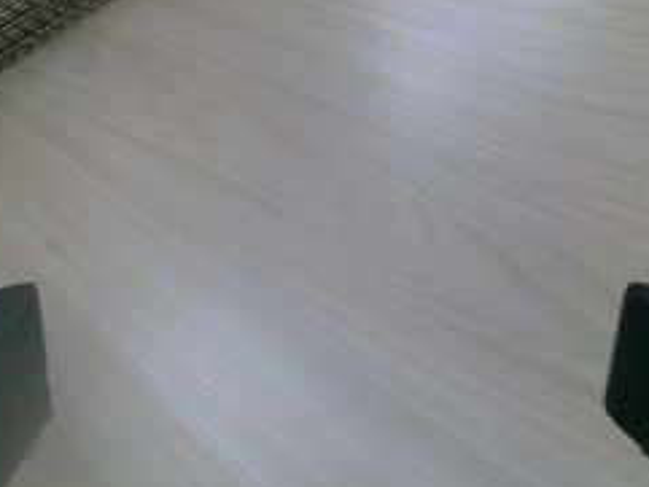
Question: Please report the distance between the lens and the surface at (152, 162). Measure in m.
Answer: 0.280 m

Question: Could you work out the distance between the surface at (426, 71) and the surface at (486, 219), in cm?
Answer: 10.3 cm

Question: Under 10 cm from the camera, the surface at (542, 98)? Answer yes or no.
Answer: No

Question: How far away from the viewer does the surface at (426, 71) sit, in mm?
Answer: 296 mm

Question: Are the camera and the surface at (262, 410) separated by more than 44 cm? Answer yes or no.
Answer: No

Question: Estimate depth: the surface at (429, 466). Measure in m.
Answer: 0.168 m

